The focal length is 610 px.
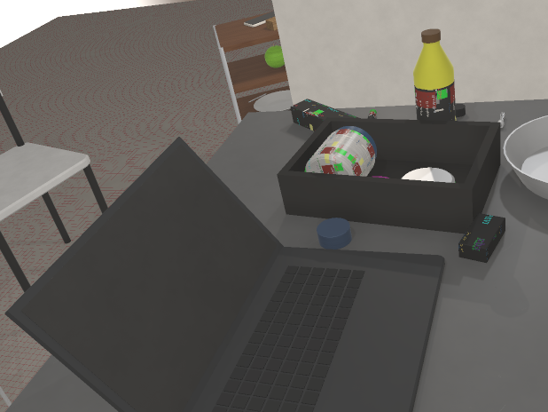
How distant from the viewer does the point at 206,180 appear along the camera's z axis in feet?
2.81

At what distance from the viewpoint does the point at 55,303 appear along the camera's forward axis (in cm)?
62.7

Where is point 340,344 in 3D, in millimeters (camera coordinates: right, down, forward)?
(78, 163, 714)

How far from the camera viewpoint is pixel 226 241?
830 mm

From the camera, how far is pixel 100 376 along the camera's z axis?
0.62 m

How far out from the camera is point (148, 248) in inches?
29.02

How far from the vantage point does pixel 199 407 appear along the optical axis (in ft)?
2.23

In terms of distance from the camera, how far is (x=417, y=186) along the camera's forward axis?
85.4cm

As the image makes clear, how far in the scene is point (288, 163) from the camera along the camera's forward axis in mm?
984

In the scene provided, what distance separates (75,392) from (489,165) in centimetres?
65.5

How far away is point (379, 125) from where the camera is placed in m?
1.05

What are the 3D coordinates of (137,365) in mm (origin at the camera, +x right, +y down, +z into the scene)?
(-145, 170, 658)

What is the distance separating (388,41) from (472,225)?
2.597 feet

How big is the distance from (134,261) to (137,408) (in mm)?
166

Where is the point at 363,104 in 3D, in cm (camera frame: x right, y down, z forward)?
(23.4, -26.6, 161.5)

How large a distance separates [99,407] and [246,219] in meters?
0.31

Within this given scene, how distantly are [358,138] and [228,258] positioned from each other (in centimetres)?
31.1
